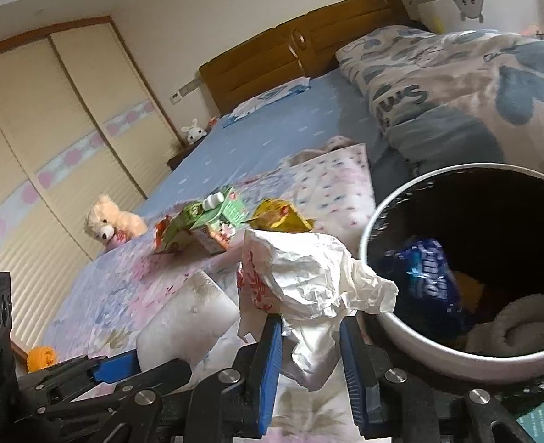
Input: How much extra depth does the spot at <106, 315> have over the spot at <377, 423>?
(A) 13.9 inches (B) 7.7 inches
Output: A
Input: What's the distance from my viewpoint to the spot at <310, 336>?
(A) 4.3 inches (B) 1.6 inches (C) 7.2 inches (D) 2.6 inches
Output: A
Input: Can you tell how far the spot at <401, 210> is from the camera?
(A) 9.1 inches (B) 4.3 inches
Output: A
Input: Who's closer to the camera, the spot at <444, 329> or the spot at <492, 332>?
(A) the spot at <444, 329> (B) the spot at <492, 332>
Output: B
